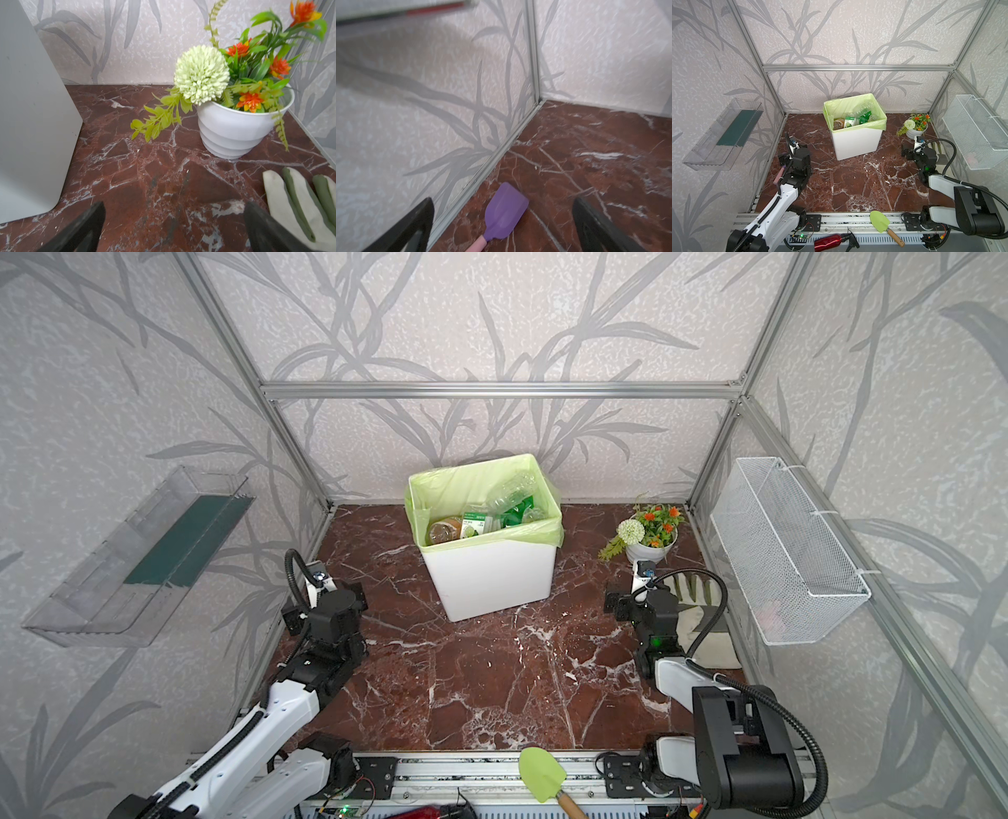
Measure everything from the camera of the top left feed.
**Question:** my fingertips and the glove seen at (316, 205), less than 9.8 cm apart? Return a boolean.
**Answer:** False

